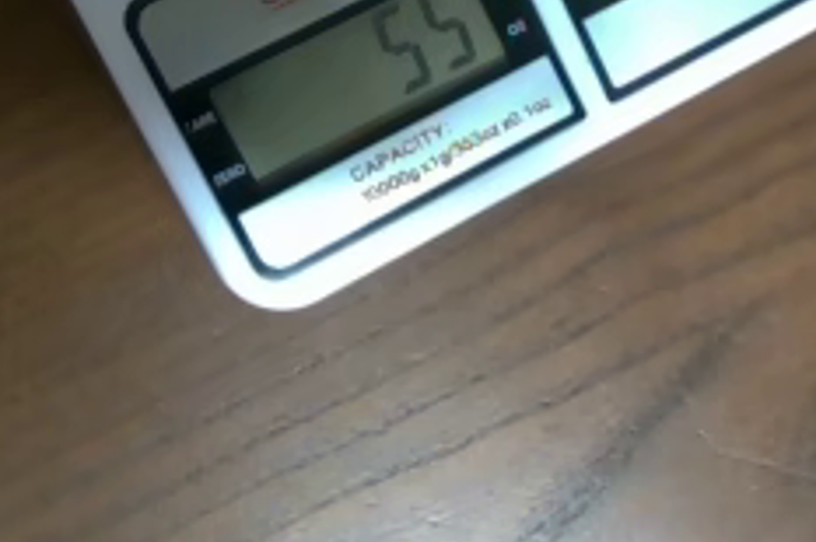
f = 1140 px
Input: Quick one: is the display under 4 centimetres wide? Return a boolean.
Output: True
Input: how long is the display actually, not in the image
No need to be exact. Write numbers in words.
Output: Five centimetres
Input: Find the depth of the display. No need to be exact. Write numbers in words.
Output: Twenty-one centimetres
